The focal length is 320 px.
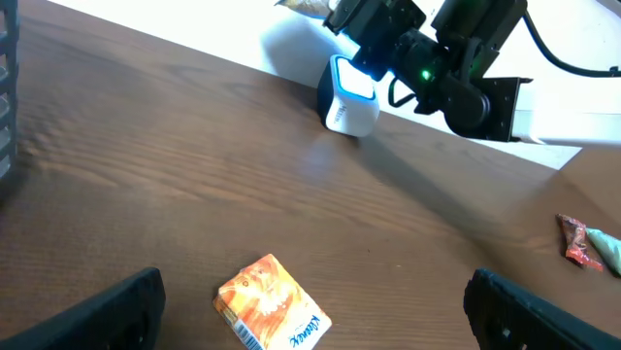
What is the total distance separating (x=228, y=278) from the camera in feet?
0.824

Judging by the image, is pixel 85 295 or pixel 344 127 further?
pixel 344 127

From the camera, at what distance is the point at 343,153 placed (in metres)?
0.472

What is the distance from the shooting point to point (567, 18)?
61.3cm

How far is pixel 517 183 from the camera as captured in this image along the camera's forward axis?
27.01 inches

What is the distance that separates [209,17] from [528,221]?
25.57 inches

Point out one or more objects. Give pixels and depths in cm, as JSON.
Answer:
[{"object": "scanner", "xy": [347, 95], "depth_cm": 47.9}]

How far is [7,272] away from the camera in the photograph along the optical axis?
0.634 feet

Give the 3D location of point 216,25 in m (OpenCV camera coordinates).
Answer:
(-0.155, -0.242, 0.507)

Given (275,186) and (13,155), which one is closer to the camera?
(13,155)

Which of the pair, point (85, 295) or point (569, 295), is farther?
point (569, 295)

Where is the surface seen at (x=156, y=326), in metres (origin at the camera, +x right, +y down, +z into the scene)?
(-0.048, 0.046, 0.095)

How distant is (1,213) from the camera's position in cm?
21.6

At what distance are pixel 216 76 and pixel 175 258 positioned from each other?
12.79 inches

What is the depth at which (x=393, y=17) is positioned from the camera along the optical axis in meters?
0.356

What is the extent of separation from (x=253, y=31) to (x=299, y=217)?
1.146 ft

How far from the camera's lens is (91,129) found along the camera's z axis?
30.4 centimetres

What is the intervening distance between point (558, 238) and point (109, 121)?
71.7cm
